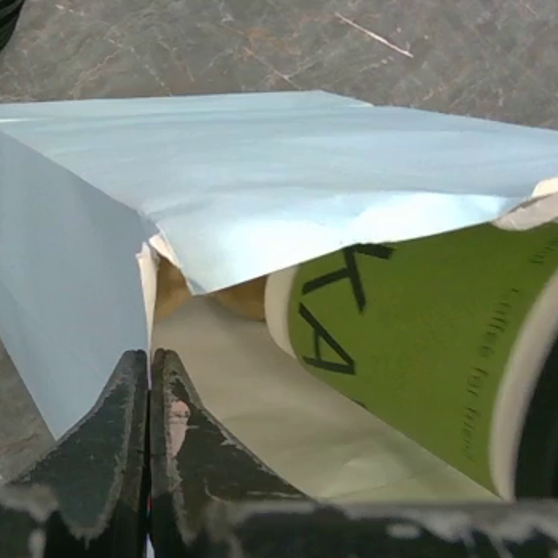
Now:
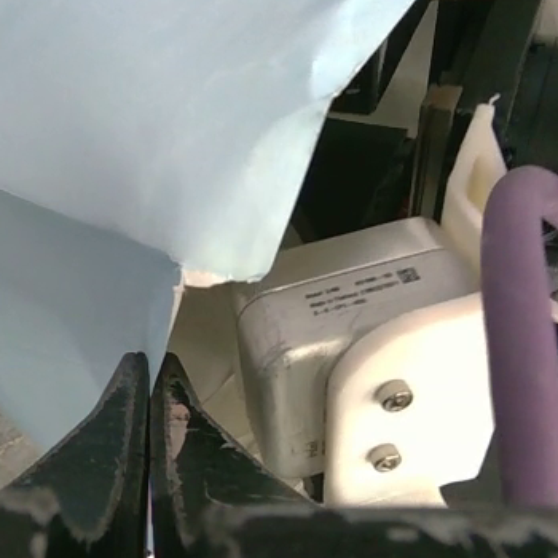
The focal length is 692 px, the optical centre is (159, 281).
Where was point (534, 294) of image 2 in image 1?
moved
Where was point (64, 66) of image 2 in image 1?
hidden
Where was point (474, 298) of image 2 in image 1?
out of view
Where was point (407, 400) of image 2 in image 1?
out of view
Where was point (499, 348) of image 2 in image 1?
moved
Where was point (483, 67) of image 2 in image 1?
moved
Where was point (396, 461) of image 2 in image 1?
out of view
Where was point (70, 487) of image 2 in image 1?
on the gripper
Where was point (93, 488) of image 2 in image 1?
on the gripper
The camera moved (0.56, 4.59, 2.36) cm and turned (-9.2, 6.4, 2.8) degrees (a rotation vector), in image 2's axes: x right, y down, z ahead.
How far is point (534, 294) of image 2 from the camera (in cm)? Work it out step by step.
Match in image 1: it moved, so can't triangulate
Depth ≈ 8.5 cm
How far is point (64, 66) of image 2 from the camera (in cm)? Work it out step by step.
Match in image 1: hidden, so can't triangulate
Depth ≈ 14.7 cm
